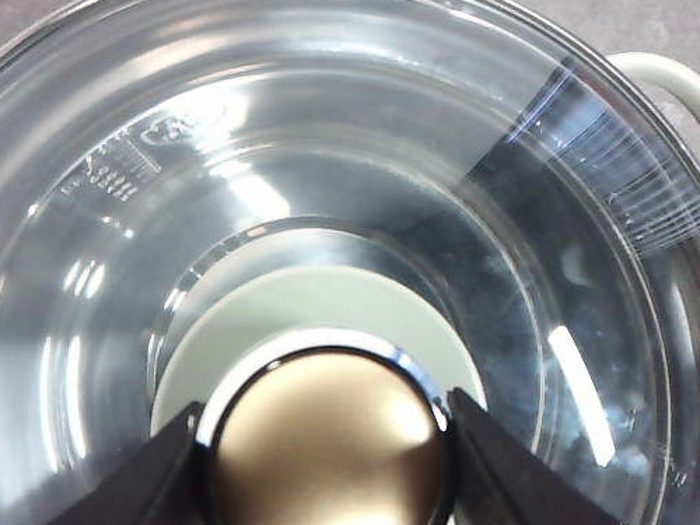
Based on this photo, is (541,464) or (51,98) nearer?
(541,464)

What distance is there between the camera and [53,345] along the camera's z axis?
0.724 ft

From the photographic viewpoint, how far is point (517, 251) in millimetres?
257

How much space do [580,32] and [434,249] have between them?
147mm

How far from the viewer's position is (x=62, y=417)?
228mm

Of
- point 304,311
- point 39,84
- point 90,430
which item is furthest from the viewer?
point 90,430

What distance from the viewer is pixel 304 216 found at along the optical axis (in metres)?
0.270

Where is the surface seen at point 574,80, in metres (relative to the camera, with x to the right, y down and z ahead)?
(0.064, -0.052, 0.183)

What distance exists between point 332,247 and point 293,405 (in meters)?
0.168

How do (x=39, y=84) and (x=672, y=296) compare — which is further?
(x=672, y=296)

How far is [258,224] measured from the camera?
266 millimetres

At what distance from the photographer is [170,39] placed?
0.575ft

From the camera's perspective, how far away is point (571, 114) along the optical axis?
18.9 centimetres

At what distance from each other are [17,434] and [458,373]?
0.151 meters

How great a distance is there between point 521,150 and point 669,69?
5.0 cm

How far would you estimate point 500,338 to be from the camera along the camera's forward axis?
27.4cm

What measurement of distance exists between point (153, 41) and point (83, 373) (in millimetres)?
127

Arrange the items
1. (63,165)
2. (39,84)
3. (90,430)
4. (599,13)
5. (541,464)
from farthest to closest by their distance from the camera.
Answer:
(599,13) > (90,430) > (63,165) > (39,84) > (541,464)

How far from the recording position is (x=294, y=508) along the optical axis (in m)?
0.108

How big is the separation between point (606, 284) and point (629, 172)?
40mm

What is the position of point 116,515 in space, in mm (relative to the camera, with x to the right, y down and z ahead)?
(-30, 33, 82)

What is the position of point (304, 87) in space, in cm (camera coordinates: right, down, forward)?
(-1.4, -5.5, 20.0)
